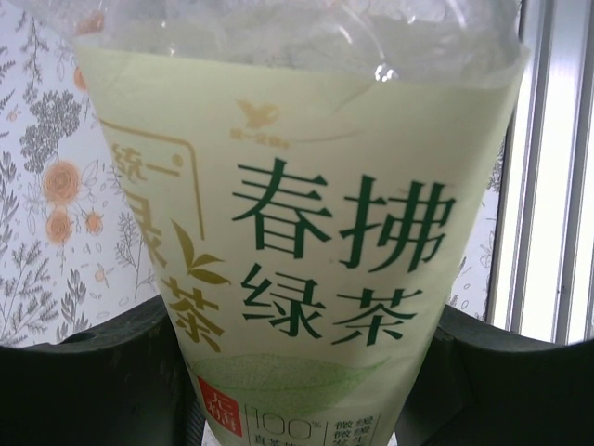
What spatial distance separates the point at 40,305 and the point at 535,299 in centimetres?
41.8

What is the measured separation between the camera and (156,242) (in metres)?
0.062

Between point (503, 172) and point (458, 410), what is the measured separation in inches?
9.73

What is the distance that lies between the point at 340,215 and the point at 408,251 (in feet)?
0.039

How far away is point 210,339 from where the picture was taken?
0.068m

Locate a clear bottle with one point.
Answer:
(278, 37)

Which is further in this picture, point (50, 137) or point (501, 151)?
point (50, 137)

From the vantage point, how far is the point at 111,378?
0.063 m

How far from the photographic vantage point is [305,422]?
0.243 feet

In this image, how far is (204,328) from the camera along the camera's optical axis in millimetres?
67

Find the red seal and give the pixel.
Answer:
[223,415]

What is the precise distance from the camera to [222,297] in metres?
0.061

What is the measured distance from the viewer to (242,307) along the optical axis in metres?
0.060

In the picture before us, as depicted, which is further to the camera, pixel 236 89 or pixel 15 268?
pixel 15 268

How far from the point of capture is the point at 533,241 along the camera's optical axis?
25.9cm

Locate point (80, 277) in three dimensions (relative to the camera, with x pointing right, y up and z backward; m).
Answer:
(-0.196, -0.049, -0.331)

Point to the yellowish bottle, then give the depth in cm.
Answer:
(306, 232), 5.0 cm

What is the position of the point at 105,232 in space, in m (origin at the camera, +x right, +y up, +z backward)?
(-0.171, -0.008, -0.329)

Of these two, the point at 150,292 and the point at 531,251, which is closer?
the point at 531,251

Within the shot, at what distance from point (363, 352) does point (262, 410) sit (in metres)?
0.027
